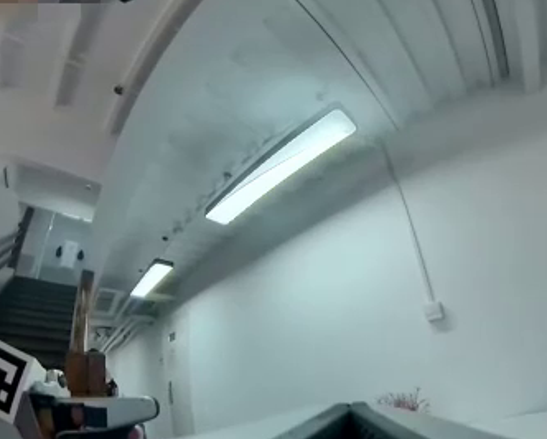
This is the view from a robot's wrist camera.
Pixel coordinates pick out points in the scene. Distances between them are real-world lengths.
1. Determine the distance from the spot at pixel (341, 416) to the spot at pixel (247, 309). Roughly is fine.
2.33 metres
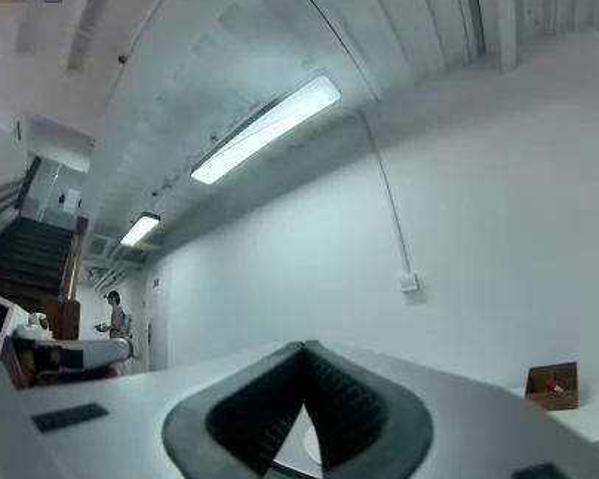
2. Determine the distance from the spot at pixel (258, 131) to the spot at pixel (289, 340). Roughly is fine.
1.39 metres
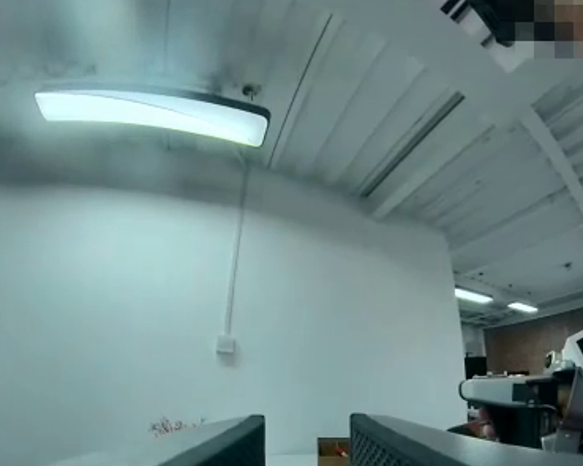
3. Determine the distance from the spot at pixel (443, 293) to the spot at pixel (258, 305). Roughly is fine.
1.69 metres
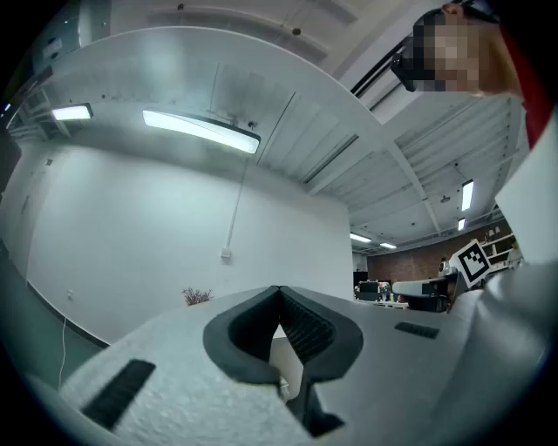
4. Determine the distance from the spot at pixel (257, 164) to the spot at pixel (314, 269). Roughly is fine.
1.70 metres
